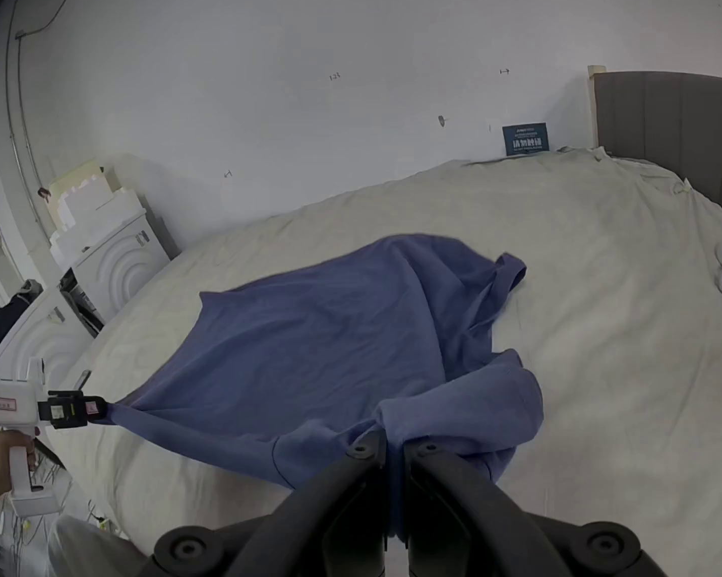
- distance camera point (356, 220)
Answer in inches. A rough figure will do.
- roughly 29 in
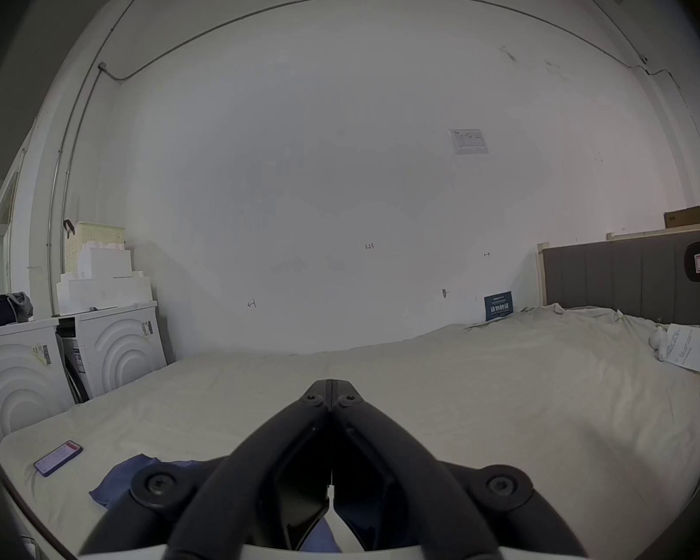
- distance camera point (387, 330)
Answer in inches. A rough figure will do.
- roughly 48 in
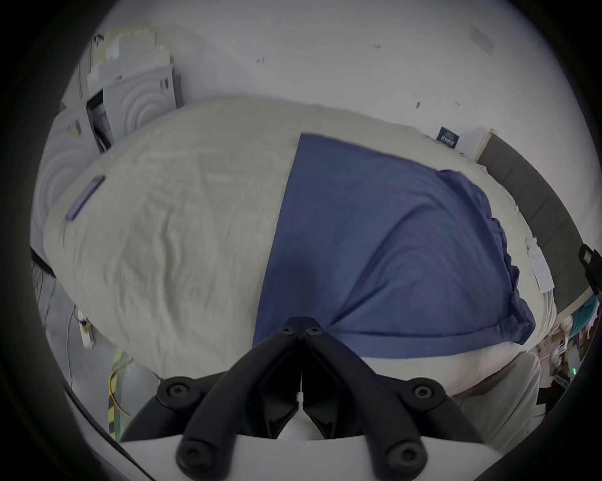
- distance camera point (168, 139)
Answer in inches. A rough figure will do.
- roughly 15 in
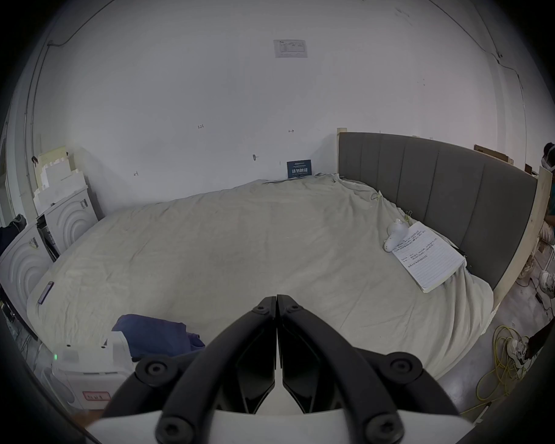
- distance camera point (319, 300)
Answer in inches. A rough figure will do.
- roughly 13 in
